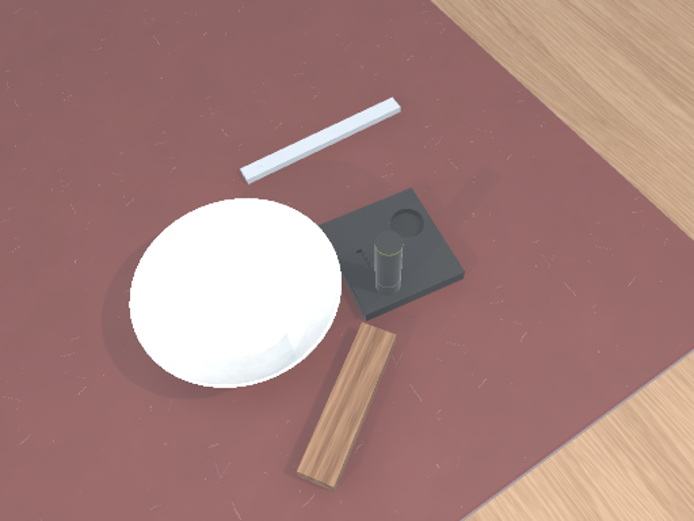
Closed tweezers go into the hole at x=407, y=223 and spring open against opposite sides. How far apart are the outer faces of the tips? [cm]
2.9 cm
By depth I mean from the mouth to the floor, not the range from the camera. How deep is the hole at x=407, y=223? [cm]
0.7 cm
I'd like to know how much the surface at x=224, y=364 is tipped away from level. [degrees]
41 degrees
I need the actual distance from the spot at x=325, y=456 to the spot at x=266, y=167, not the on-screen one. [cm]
26.9 cm
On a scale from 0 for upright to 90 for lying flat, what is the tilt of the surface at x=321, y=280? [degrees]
42 degrees
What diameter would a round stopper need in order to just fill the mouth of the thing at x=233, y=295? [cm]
15.4 cm
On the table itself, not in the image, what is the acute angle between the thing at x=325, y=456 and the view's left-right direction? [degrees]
67 degrees
